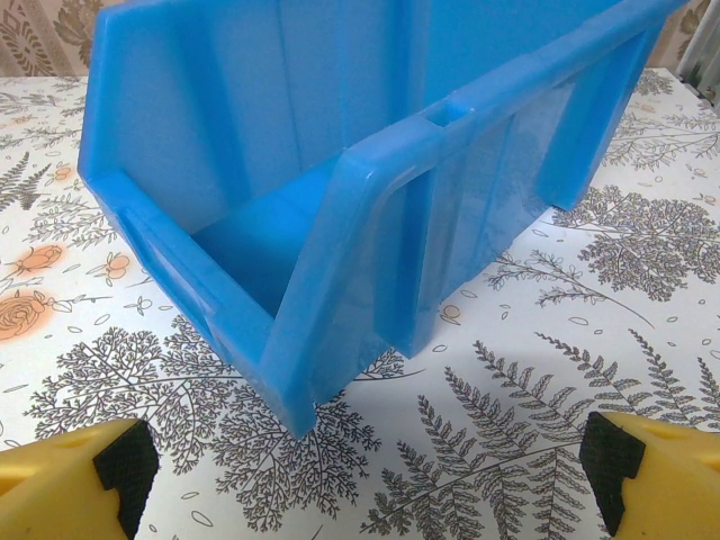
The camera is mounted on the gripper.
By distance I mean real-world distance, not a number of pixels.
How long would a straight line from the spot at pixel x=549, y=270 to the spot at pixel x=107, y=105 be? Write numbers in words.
Nine inches.
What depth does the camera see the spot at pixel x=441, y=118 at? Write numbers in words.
Four inches.
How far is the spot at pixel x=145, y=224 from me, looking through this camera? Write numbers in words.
Seven inches.
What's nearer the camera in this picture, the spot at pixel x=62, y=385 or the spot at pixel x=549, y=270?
The spot at pixel x=62, y=385.
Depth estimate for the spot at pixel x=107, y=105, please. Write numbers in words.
Seven inches.
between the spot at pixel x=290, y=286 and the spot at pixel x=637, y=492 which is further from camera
The spot at pixel x=290, y=286.
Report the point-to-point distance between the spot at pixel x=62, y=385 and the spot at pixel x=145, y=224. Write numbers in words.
Three inches.
